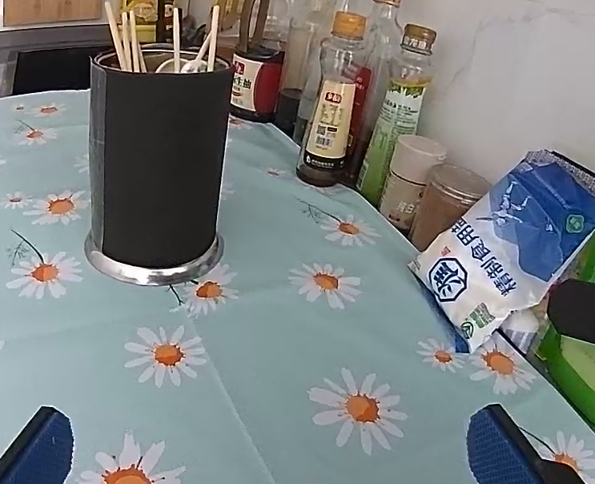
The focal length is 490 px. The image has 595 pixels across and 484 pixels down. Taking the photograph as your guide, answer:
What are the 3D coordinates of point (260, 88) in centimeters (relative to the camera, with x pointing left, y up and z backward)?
(5.2, 22.3, -69.5)

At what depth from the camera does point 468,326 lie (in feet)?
1.240

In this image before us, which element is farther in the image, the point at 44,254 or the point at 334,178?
the point at 334,178

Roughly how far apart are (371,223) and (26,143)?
434 mm

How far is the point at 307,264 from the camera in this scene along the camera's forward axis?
0.436m

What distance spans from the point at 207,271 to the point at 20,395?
18.4 cm

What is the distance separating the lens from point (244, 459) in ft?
0.846

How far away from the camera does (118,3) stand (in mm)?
1090

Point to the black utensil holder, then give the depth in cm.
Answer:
(158, 174), 33.4 cm

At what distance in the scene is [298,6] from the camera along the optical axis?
2.116 feet

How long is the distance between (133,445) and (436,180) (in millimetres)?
342

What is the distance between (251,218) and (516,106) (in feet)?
0.929

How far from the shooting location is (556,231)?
13.84 inches

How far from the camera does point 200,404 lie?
28.5cm

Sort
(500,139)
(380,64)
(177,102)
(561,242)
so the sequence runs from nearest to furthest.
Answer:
(177,102), (561,242), (500,139), (380,64)

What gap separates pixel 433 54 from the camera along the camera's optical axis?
51.6cm

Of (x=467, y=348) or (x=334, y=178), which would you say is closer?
(x=467, y=348)

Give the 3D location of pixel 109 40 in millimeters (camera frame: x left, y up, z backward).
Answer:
(461, 510, -1101)
